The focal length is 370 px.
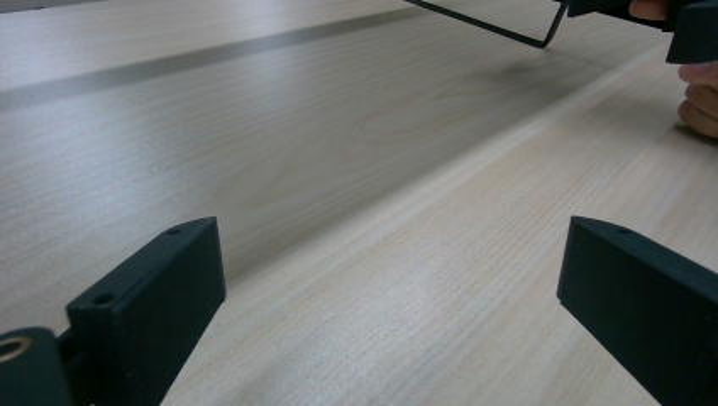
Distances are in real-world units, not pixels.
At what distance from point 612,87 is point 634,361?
1.156 ft

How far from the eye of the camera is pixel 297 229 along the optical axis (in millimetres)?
177

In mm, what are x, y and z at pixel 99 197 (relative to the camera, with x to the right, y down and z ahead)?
(-129, -3, 182)

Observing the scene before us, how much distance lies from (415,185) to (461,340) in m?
0.09

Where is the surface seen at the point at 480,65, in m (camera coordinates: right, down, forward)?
(0.118, -0.132, 0.351)

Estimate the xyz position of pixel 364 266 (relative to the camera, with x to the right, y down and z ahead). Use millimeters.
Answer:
(3, 29, 164)

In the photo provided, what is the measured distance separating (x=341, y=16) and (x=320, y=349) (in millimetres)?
394

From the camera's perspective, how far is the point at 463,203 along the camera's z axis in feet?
0.66

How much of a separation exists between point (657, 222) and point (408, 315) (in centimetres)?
16.1

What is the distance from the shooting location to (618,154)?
252mm

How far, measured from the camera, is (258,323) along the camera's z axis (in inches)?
5.51

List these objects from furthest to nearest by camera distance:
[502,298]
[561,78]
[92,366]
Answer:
1. [561,78]
2. [502,298]
3. [92,366]

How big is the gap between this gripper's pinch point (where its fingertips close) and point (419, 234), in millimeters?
72

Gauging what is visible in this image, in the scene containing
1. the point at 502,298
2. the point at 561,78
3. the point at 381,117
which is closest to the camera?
the point at 502,298

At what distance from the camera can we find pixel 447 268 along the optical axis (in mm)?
167

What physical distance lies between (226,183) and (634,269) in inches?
6.99

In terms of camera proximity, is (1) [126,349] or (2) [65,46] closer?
(1) [126,349]

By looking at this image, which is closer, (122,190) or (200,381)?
(200,381)

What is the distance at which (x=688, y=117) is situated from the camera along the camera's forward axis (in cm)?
29.1

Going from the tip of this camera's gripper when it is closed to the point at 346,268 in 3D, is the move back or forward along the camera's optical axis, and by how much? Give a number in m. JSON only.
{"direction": "forward", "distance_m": 0.050}

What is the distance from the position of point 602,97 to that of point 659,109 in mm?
47

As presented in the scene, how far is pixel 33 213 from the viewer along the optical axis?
17.1cm

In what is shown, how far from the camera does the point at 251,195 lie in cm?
19.1

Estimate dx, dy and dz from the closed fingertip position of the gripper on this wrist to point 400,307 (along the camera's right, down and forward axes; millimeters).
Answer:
(7, 36, 38)

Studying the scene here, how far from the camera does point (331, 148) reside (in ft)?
0.75

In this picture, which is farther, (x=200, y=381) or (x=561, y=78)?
(x=561, y=78)

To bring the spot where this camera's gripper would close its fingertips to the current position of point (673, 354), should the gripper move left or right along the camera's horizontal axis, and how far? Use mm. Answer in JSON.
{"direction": "right", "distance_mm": 48}
